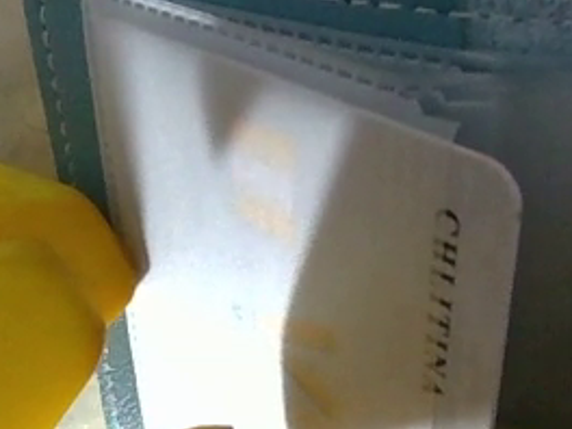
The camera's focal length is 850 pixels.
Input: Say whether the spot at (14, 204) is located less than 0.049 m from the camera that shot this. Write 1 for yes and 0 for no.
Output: 0
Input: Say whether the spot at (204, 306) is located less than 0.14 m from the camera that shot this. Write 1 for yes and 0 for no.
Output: 1
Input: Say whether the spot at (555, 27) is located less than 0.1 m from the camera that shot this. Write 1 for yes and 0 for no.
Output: 1
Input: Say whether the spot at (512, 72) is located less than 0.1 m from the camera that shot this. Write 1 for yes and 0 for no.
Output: 1
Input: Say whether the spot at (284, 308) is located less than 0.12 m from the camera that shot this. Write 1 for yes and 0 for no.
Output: 1
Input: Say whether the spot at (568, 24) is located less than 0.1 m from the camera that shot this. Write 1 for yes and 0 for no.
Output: 1
